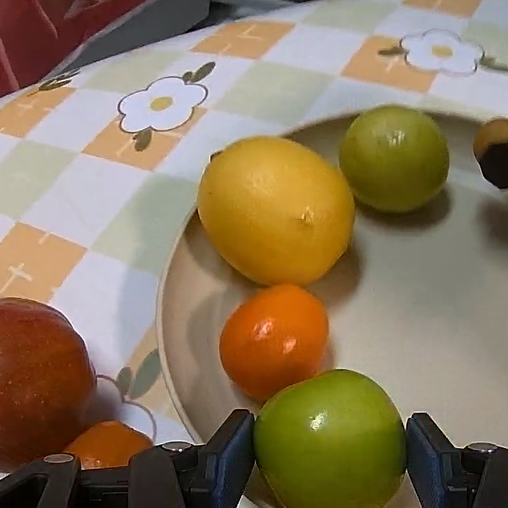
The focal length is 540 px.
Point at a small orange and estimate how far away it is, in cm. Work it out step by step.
Pixel: (274, 340)
Endpoints: (222, 366), (326, 312)
Size in the image = sqrt((326 - 222)**2 + (366 - 312)**2) = 117 px
True size ~ 4.1 cm
Depth = focal length * true size / size in the image = 540 * 4.1 / 117 = 18.9 cm
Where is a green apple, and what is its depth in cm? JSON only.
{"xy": [330, 449], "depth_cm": 13.3}
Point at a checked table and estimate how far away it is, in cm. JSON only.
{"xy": [50, 154], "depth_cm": 28.4}
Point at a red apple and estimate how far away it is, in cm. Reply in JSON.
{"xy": [11, 382], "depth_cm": 15.2}
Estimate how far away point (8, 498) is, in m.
0.08
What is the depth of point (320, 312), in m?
0.19
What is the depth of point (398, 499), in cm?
17.4
